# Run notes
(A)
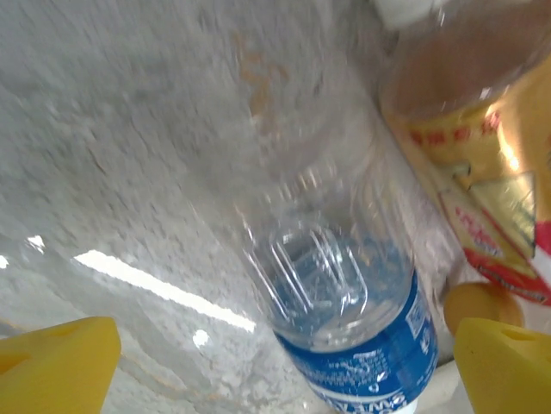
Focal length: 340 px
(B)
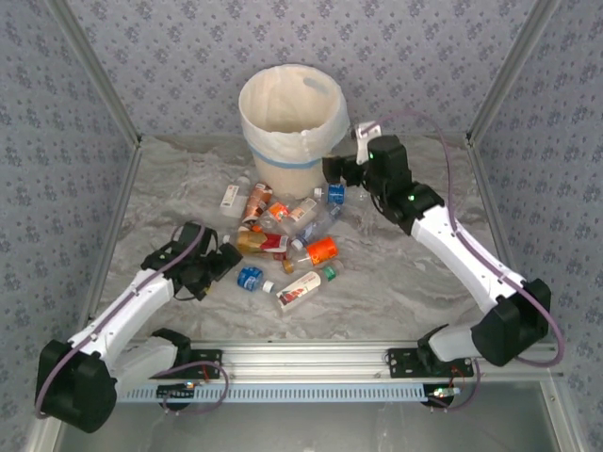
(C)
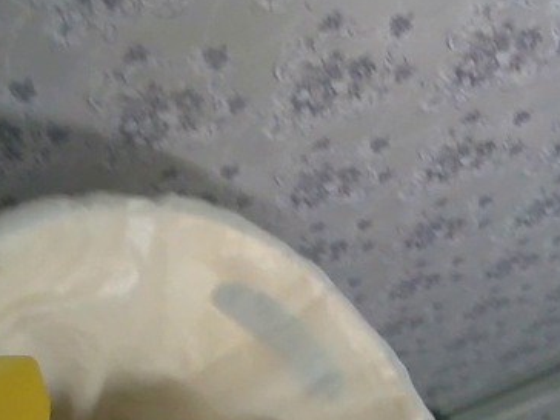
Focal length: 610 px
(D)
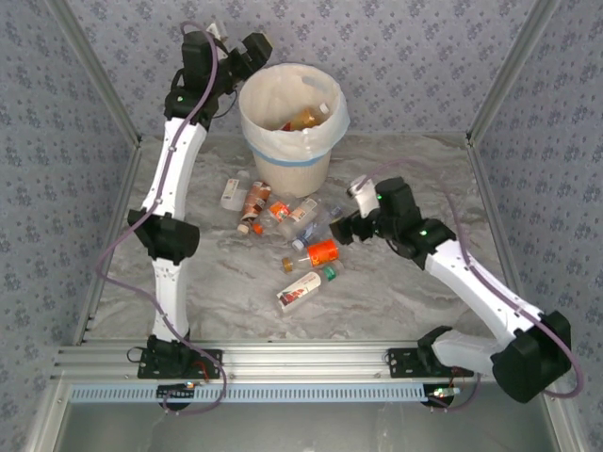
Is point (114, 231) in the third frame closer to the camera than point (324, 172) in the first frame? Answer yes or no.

no

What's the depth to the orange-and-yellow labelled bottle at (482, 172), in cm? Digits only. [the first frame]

12.6

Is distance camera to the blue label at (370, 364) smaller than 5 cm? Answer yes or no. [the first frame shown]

no

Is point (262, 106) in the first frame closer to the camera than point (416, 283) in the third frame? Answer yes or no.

yes

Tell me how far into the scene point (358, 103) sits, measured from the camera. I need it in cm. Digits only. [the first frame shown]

15.5

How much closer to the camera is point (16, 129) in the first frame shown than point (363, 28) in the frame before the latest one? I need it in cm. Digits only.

16.5

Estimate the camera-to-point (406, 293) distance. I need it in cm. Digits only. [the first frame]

12.6

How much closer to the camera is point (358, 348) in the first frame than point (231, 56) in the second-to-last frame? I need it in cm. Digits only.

15.3

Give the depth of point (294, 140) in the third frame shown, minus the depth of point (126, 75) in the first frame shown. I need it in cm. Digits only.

21.7

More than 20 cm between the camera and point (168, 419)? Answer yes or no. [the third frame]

yes

